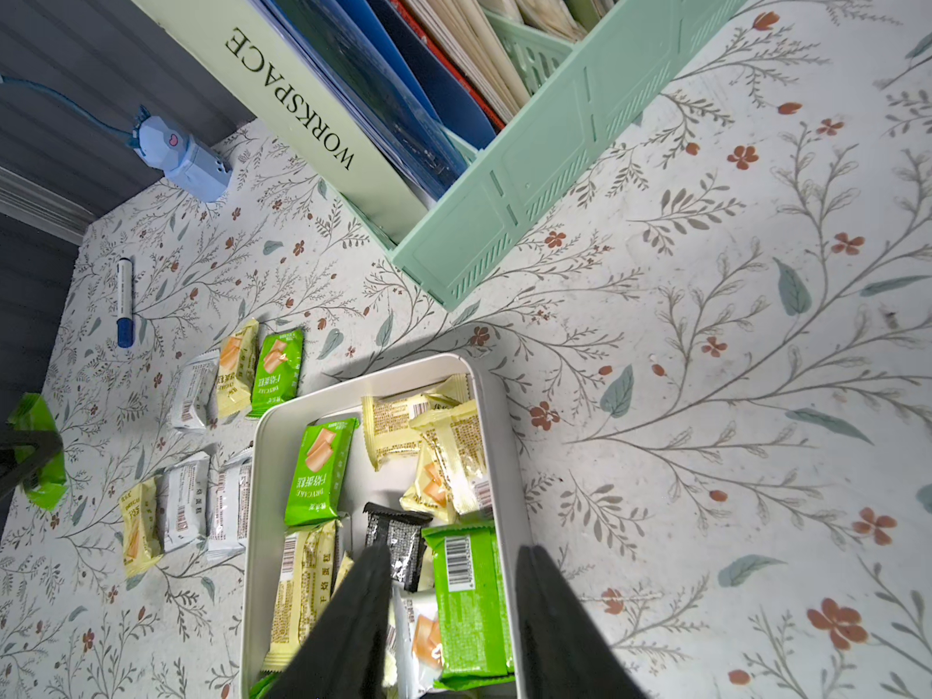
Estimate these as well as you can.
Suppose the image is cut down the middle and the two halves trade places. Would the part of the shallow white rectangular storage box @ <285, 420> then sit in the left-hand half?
No

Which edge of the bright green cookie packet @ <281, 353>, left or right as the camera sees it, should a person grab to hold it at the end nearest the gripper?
Right

